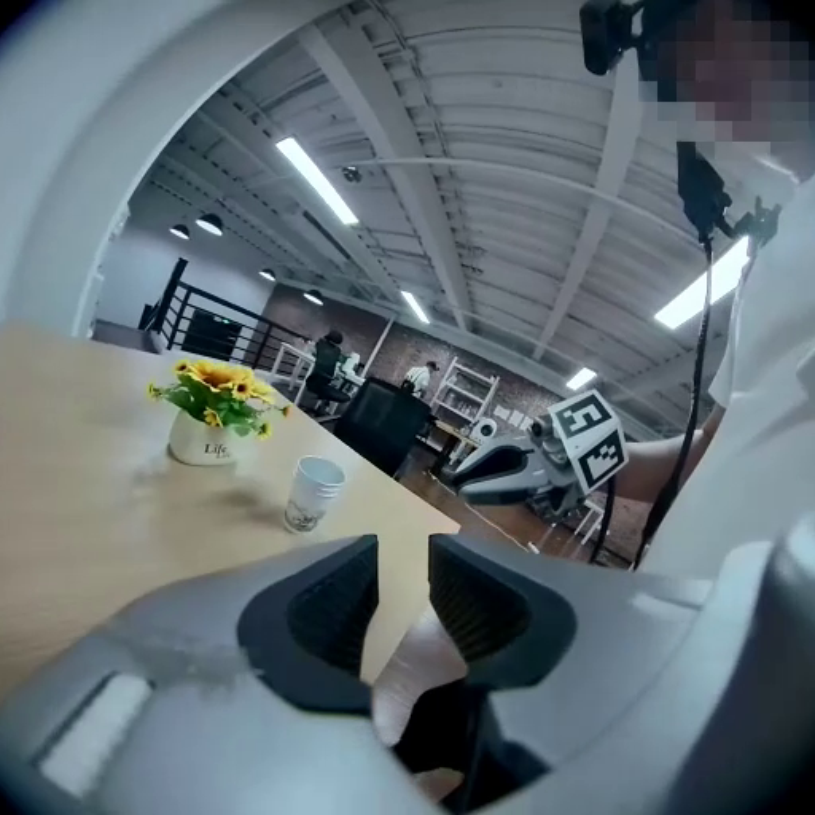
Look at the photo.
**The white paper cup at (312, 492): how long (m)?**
around 0.115 metres

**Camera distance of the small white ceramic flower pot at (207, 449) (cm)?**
around 33.1 centimetres

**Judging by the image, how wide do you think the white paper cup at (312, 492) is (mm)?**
around 57 millimetres

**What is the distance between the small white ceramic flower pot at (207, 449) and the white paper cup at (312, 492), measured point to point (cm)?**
around 20.0 centimetres

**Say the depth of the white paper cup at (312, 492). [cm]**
around 30.4 centimetres

